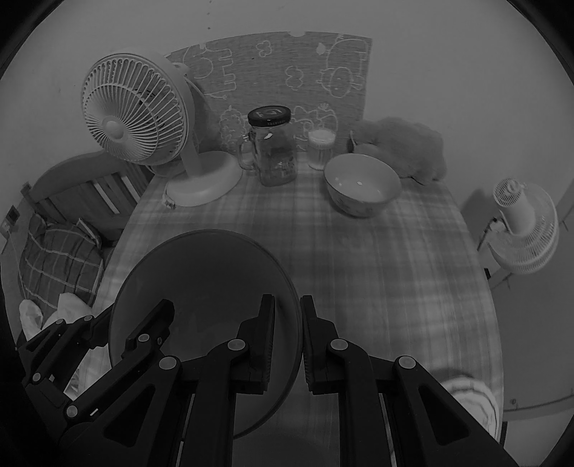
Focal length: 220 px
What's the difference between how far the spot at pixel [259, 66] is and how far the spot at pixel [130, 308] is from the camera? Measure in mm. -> 201 mm
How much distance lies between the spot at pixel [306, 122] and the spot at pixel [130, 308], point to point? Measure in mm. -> 458 mm
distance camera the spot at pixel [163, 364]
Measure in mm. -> 62 mm
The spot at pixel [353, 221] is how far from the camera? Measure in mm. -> 351 mm
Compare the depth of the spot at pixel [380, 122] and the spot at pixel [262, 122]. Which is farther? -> the spot at pixel [380, 122]
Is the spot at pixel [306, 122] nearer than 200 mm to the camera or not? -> nope
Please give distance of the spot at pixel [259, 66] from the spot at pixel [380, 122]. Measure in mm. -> 267 mm
